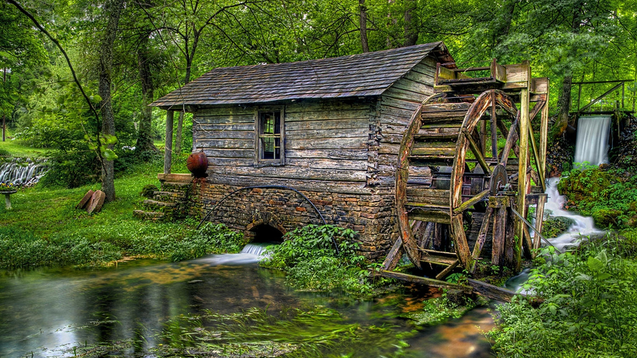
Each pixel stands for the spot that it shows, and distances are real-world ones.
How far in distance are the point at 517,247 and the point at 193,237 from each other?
7504mm

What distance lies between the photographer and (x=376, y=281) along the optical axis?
846 cm

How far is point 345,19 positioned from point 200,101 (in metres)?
7.16

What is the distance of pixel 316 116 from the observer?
10.4 m

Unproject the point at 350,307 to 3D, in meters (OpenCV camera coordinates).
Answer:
(0.52, 2.08, 7.42)

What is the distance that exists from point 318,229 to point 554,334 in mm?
5472

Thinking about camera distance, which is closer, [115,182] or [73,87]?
[73,87]

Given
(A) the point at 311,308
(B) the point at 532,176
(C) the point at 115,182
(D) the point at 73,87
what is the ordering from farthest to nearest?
(C) the point at 115,182
(B) the point at 532,176
(A) the point at 311,308
(D) the point at 73,87

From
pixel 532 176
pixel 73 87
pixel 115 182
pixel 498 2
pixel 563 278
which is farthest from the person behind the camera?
pixel 115 182

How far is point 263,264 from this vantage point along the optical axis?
10.1 m

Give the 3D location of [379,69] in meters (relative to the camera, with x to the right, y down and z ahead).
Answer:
(1.35, -2.41, 10.07)

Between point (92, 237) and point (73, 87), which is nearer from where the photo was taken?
point (73, 87)

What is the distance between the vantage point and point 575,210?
40.7 ft

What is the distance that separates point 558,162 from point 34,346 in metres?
14.8

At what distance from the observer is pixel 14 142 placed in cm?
2799

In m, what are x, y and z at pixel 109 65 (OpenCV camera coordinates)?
(-5.78, -3.15, 12.76)

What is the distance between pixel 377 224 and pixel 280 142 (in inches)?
124

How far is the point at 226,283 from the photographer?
29.1 feet

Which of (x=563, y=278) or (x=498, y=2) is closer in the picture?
(x=563, y=278)

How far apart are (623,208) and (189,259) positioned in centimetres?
1079

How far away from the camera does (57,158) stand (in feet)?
59.7

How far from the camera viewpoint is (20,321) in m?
6.75

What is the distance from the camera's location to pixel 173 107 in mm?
12848
